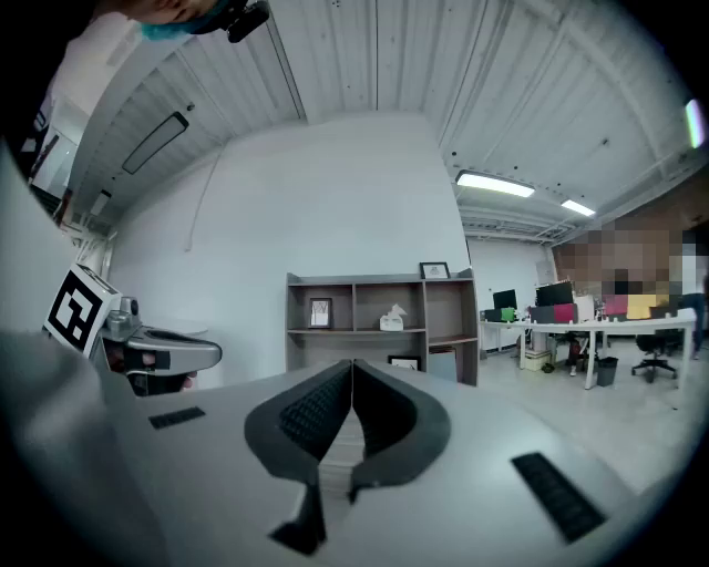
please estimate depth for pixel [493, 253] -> approximately 129.3 inches
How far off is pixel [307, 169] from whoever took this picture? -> approximately 40.0 inches
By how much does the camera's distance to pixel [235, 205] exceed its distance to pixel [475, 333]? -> approximately 14.7 inches
